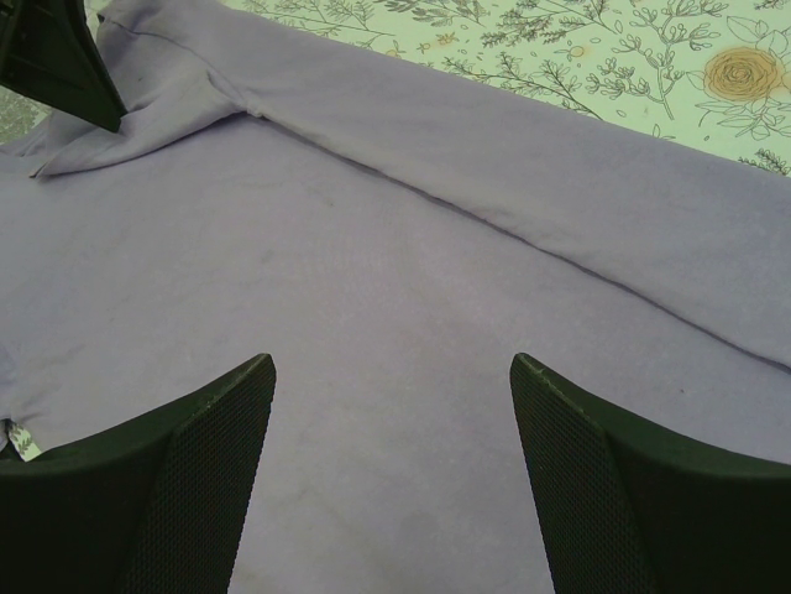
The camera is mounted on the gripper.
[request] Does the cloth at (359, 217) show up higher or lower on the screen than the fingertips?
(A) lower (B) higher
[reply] B
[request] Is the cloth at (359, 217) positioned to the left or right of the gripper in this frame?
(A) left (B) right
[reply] A
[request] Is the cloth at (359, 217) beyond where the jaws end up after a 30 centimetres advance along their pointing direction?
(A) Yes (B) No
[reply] B
